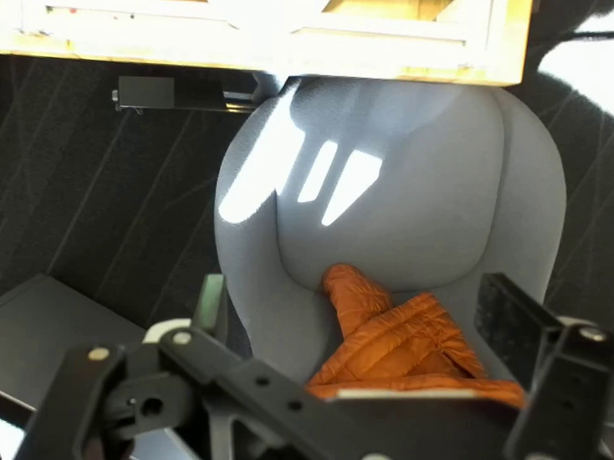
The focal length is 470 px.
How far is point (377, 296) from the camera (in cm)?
90.3
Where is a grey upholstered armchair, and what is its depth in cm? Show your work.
Location: (396, 192)
Opposite edges: (214, 229), (562, 229)
Size in pixels = 562 - 214 = 348 px
True size ~ 72.6 cm
Depth = focal length * true size / size in pixels = 470 * 72.6 / 348 = 98.1 cm
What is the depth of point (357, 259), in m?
0.976
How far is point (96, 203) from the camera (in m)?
1.301
